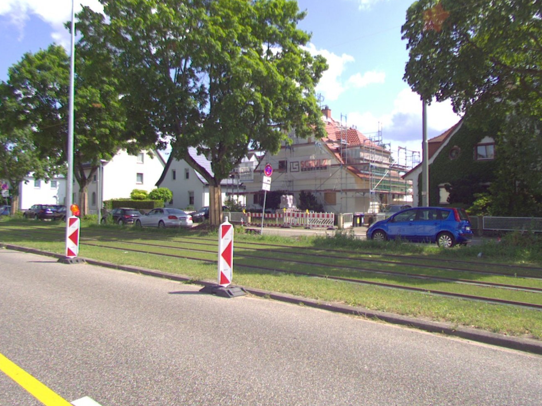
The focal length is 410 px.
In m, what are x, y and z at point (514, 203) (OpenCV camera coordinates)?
(13.38, 0.02, 21.97)

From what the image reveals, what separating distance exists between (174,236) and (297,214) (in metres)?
9.88

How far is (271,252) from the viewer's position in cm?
1365

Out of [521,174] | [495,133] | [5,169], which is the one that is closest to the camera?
[521,174]

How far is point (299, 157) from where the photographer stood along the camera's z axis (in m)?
36.6

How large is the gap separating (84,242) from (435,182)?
22087mm

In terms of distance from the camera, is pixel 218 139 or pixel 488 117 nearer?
pixel 488 117

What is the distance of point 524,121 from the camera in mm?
19171

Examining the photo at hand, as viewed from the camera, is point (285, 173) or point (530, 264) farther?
point (285, 173)

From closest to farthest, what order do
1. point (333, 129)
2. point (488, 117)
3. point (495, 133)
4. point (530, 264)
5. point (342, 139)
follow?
1. point (530, 264)
2. point (488, 117)
3. point (495, 133)
4. point (342, 139)
5. point (333, 129)

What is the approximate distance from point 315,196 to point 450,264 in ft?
81.3

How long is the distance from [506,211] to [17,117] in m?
32.4

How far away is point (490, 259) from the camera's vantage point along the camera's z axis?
11.6 metres

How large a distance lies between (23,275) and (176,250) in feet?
18.7

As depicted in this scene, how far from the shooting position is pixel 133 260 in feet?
36.4

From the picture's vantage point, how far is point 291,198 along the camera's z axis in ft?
108

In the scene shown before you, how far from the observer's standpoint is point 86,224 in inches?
1175

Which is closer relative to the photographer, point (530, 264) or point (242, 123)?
point (530, 264)

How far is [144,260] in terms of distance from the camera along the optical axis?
11402mm

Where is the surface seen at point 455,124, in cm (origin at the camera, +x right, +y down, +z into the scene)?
(1410, -579, 3064)

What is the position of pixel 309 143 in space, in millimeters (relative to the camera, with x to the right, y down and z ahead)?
(3314, -4856, 34680)

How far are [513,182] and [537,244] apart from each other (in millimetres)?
10440

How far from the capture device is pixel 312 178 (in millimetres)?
34474
